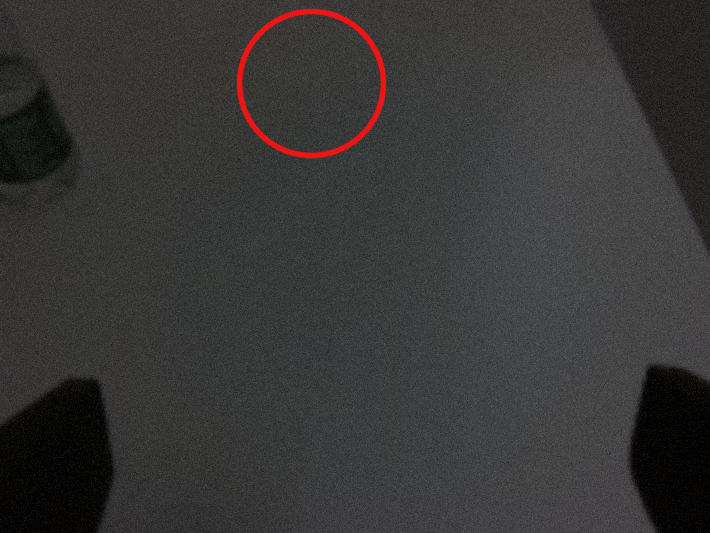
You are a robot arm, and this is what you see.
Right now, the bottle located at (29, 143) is 36.0 cm from the gripper tips.
